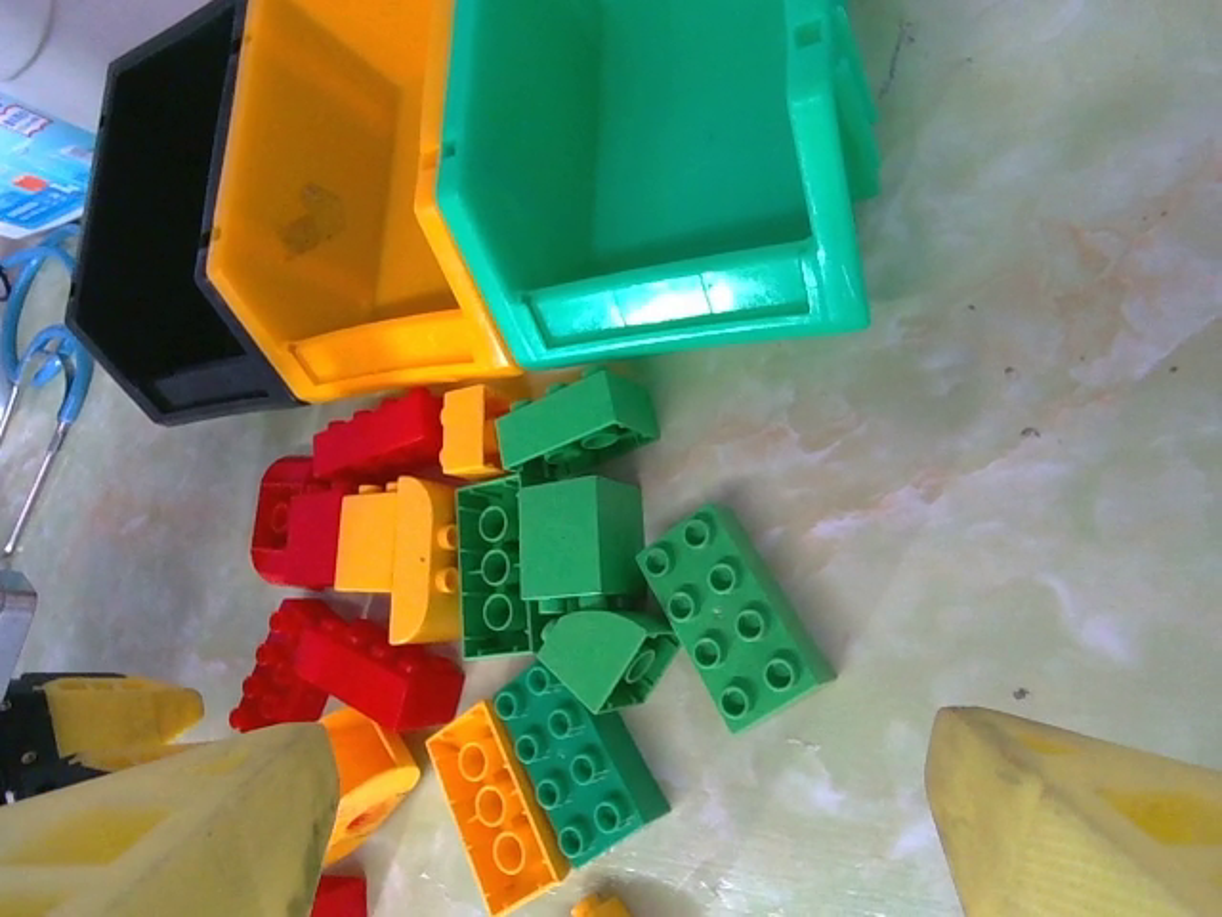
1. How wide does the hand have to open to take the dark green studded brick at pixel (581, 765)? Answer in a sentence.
The dark green studded brick at pixel (581, 765) measures 3.7 cm across.
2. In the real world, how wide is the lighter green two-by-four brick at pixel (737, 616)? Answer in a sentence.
Width-wise, the lighter green two-by-four brick at pixel (737, 616) comes in at 3.5 cm.
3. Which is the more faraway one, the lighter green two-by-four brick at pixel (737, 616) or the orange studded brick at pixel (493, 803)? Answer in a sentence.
For the lighter green two-by-four brick at pixel (737, 616) versus the orange studded brick at pixel (493, 803), the deeper object is the orange studded brick.
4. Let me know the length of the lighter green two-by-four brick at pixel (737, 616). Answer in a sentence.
The true length of the lighter green two-by-four brick at pixel (737, 616), not its pixel size, is 6.2 cm.
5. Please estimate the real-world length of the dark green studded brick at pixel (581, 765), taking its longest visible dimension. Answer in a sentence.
At its longest, the dark green studded brick at pixel (581, 765) measures roughly 6.1 cm.
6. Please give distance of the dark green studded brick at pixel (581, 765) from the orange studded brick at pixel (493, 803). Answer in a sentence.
The distance from the dark green studded brick at pixel (581, 765) to the orange studded brick at pixel (493, 803) is 4.2 cm.
